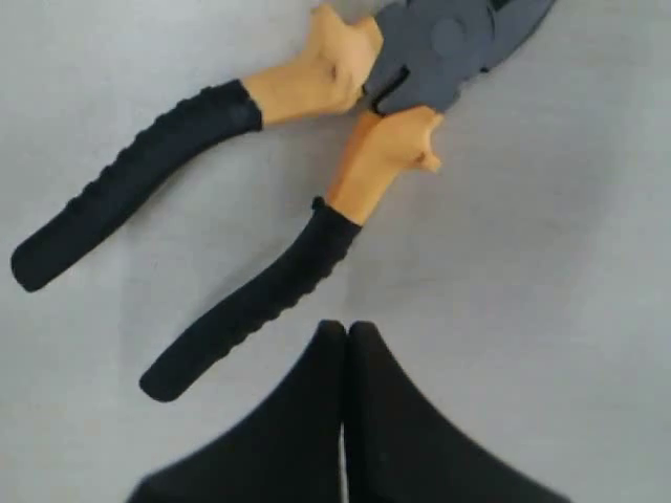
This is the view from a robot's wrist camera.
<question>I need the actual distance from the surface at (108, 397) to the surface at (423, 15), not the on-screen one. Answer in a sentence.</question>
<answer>It comes to 0.131 meters.</answer>
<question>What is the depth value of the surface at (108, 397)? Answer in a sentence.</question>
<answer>The camera is 0.149 meters from the surface at (108, 397).</answer>
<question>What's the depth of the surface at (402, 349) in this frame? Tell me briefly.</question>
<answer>Close to 0.148 meters.</answer>
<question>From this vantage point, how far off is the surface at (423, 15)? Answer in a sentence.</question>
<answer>It's about 0.114 meters away.</answer>
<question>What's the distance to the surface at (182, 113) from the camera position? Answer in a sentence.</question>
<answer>The depth is 0.113 meters.</answer>
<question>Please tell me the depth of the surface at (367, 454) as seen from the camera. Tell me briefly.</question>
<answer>Somewhere near 0.067 meters.</answer>
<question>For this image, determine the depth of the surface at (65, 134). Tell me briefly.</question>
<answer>About 0.129 meters from the camera.</answer>
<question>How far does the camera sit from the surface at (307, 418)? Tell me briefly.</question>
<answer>About 0.075 meters.</answer>
